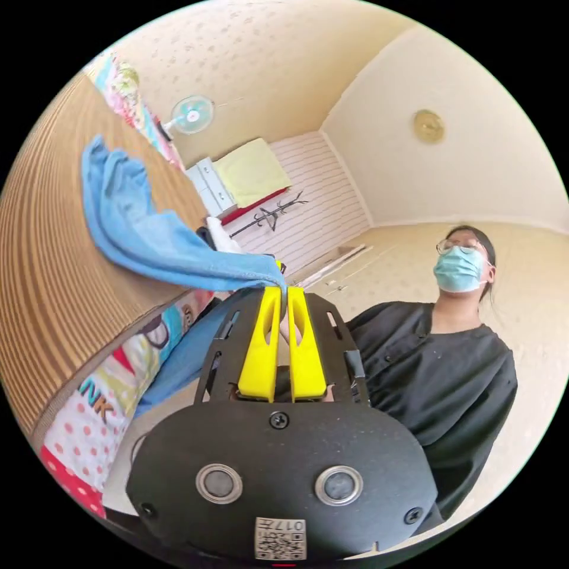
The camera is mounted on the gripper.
**So how far away from us is the spot at [326, 162] in this picture?
A. 5.10 m B. 3.50 m**
B

**From where the camera stands, is the spot at [353, 202] or the spot at [244, 176] closer?
A. the spot at [353, 202] B. the spot at [244, 176]**
B

**What's the as-the-crow-flies distance from the spot at [262, 211] to the spot at [299, 248]?
A. 0.71 m B. 0.41 m C. 1.26 m**
C

**Give me the depth of the spot at [299, 248].
A. 8.03 m B. 31.69 m C. 4.05 m D. 15.96 m**
C

**What is the direct line distance between the spot at [353, 202] and the spot at [296, 210]?
A. 1.66 m B. 1.02 m C. 0.62 m**
A

**dist the spot at [326, 162] to the spot at [244, 176]?
A. 2.25 m B. 3.76 m C. 1.34 m**
A

